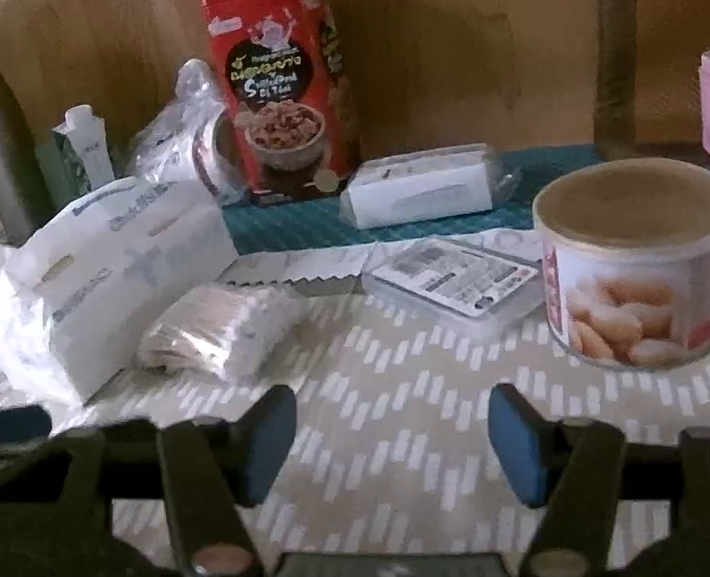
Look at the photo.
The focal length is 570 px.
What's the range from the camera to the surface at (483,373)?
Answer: The surface at (483,373) sits about 21.0 centimeters away.
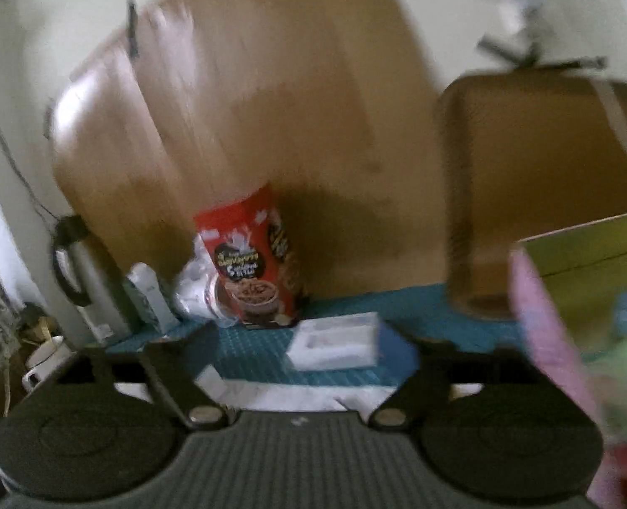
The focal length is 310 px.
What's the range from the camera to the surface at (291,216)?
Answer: The surface at (291,216) sits about 43.6 centimeters away.
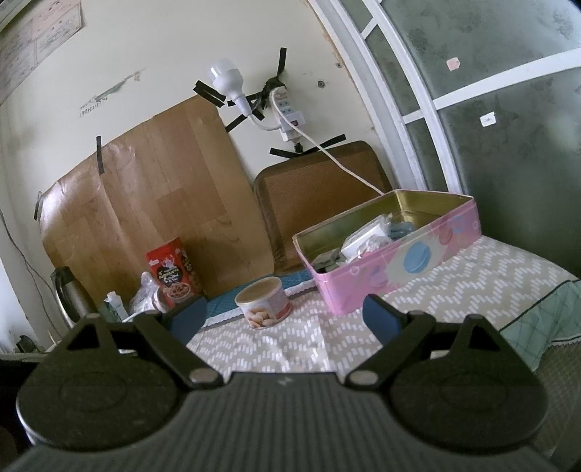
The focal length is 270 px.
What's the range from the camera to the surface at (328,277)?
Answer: The surface at (328,277) sits about 34.2 centimeters away.
